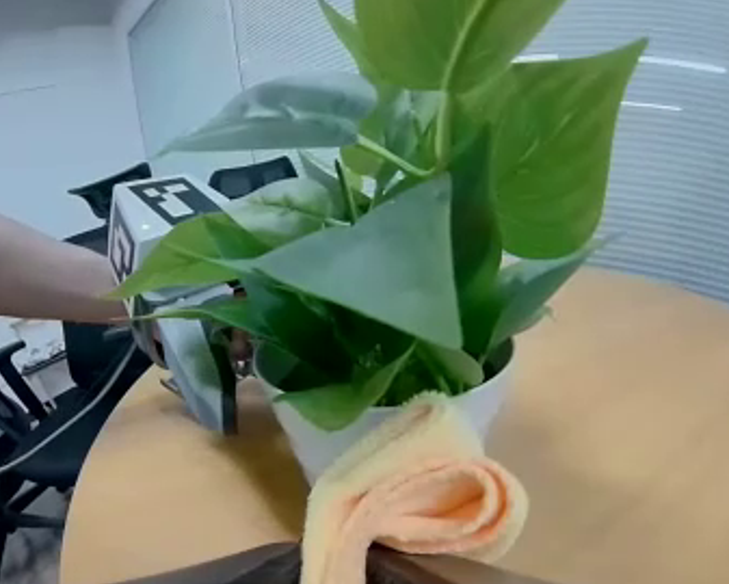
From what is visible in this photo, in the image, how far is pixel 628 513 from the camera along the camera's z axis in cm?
13.4

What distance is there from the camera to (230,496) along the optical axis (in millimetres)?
172

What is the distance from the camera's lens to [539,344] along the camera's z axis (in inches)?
13.88

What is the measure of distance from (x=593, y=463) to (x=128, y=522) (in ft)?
1.039

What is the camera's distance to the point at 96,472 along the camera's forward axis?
18.7 cm

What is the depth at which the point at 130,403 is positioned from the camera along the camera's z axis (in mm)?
293

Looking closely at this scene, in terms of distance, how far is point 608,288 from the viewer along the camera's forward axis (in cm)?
55.7

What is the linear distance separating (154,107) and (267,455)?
7.695ft

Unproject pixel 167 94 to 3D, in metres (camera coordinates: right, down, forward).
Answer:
(-1.080, -1.201, 1.654)

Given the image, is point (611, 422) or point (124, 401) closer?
point (611, 422)

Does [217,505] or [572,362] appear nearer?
[217,505]

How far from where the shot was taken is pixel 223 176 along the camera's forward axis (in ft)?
4.067

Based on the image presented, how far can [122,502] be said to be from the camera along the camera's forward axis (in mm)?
161

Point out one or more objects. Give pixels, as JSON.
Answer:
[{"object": "orange cloth", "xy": [396, 485]}]

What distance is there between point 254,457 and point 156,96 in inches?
91.60

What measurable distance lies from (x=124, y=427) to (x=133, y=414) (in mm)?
24

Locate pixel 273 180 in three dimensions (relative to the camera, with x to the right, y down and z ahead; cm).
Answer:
(-34.6, -44.5, 127.2)

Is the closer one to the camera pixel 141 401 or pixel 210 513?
pixel 210 513
